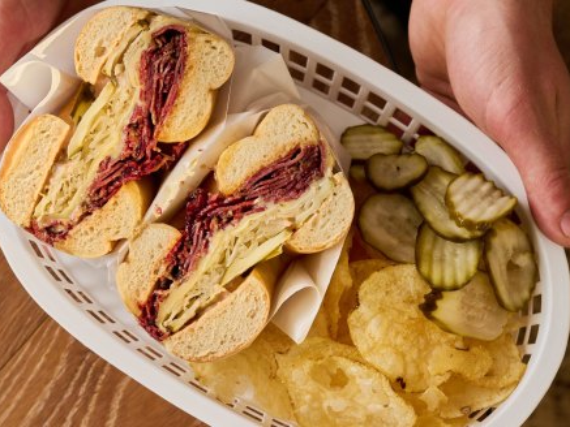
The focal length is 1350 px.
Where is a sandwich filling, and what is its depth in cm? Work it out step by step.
Pixel: (115, 147)
Edges: (45, 241), (185, 30)
Size in pixels = sqrt((185 - 45)^2 + (241 - 30)^2) = 253 px
Actual size: about 11.3 cm
Distance from the camera = focal length * actual size / size in pixels = 1350 * 11.3 / 253 = 60.3 cm
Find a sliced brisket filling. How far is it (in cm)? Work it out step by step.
Pixel: (138, 129)
Edges: (52, 244), (185, 35)
Size in pixels = sqrt((185 - 52)^2 + (244 - 35)^2) = 248 px
Actual size: about 10.9 cm
Distance from the camera = focal length * actual size / size in pixels = 1350 * 10.9 / 248 = 59.3 cm
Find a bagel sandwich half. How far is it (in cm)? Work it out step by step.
Pixel: (236, 240)
Edges: (153, 336), (322, 138)
Size in pixels = sqrt((322 - 153)^2 + (336 - 138)^2) = 260 px
Actual size: about 11.5 cm
Distance from the camera = focal length * actual size / size in pixels = 1350 * 11.5 / 260 = 59.7 cm
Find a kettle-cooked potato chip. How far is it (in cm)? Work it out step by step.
Pixel: (407, 333)
Edges: (360, 285), (467, 376)
Size in pixels = sqrt((467 - 360)^2 + (376 - 285)^2) = 140 px
Actual size: about 6.2 cm
Distance from the camera = focal length * actual size / size in pixels = 1350 * 6.2 / 140 = 59.8 cm
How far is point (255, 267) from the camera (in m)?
0.591
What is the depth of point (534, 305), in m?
0.604
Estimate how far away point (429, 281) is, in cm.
58.8
